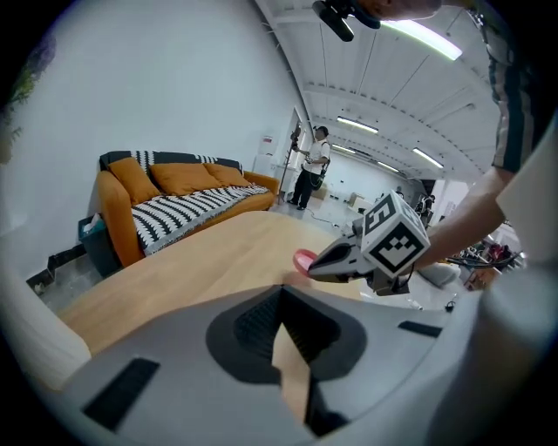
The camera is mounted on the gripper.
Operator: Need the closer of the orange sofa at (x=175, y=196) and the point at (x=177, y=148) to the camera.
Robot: the orange sofa at (x=175, y=196)
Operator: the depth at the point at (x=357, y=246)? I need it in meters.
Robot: around 0.195 meters
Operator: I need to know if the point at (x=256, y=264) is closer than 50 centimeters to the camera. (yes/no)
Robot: yes
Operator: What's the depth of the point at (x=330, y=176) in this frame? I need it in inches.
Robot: around 193.5 inches
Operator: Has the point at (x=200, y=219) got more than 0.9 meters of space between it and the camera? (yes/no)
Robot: no
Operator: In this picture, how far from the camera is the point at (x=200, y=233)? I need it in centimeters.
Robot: around 36.6 centimeters
